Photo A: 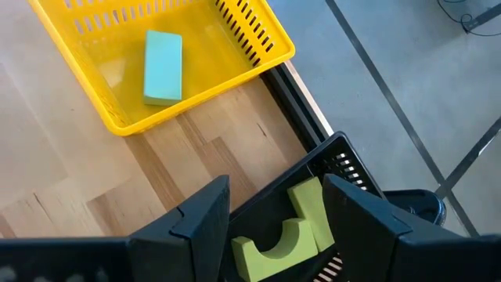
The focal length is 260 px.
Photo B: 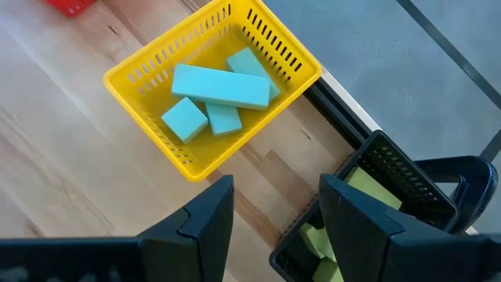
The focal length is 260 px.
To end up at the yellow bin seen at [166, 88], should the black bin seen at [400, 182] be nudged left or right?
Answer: Left
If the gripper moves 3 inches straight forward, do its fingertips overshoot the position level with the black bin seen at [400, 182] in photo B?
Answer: No
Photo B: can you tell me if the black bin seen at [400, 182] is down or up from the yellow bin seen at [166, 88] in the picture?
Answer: Down
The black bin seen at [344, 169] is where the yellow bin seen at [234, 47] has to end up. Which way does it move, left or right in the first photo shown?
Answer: Right
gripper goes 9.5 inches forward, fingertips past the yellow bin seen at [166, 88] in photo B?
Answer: Yes
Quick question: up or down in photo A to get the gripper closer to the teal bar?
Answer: Up
